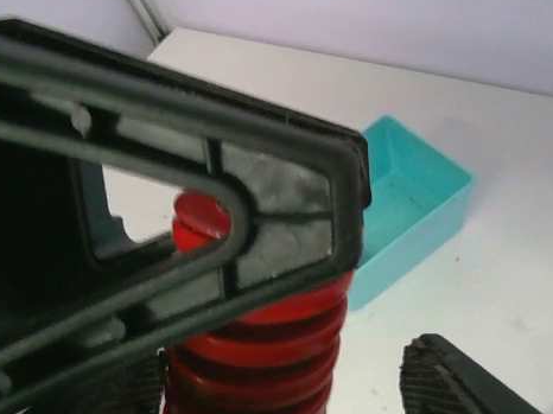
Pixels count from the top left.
Give the depth of the spot at 447,361 relative to the camera. Use centimetres. Answer: 7.6 cm
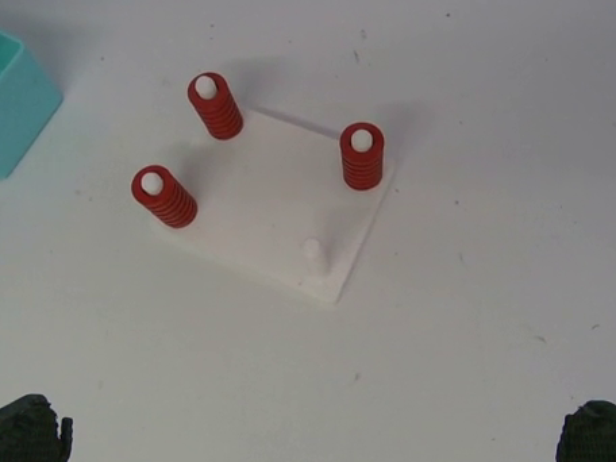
Give the depth of the spot at 495,26 relative to the camera. Use centimetres. Answer: 45.5 cm
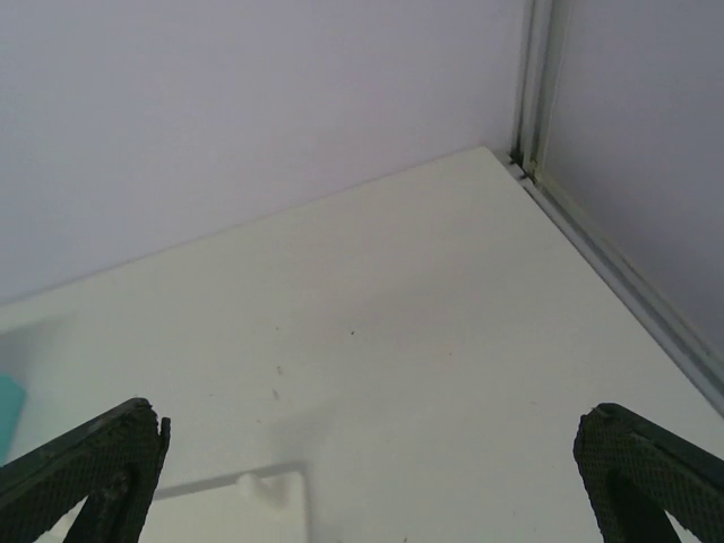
Give the depth of the spot at 339,82 relative to the camera. Use centimetres. Answer: 41.9 cm
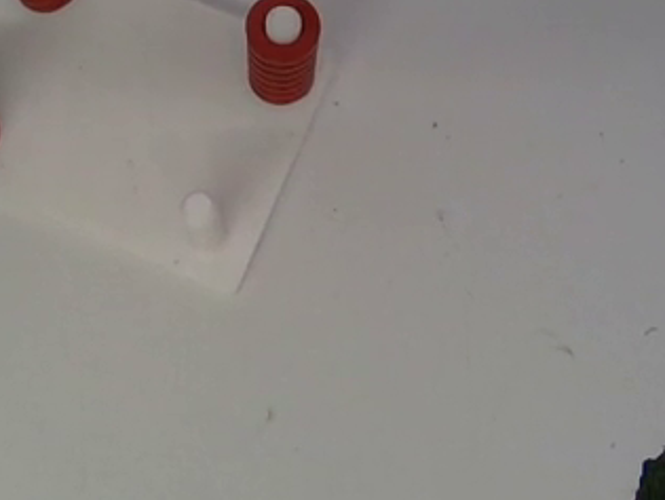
Give the depth of the spot at 74,226 relative to the camera. Use centimetres. Answer: 36.5 cm
